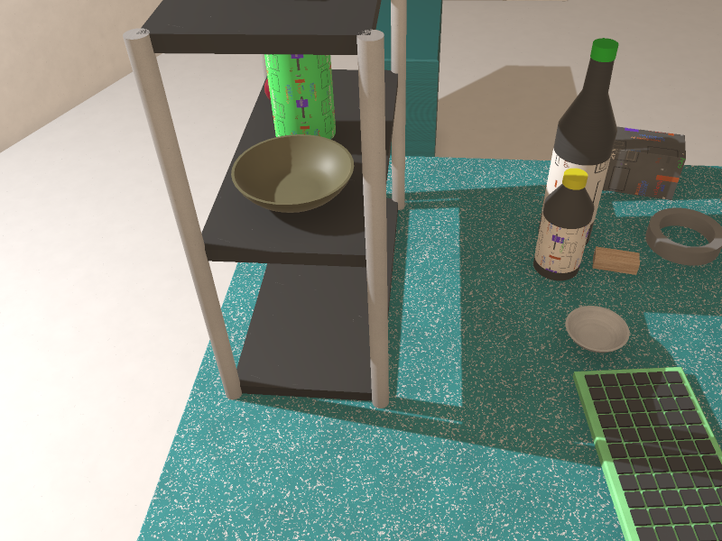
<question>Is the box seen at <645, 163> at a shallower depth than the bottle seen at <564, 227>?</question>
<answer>No.</answer>
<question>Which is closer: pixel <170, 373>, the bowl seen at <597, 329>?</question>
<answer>bowl seen at <597, 329></answer>
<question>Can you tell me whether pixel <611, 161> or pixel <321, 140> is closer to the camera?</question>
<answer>pixel <321, 140></answer>
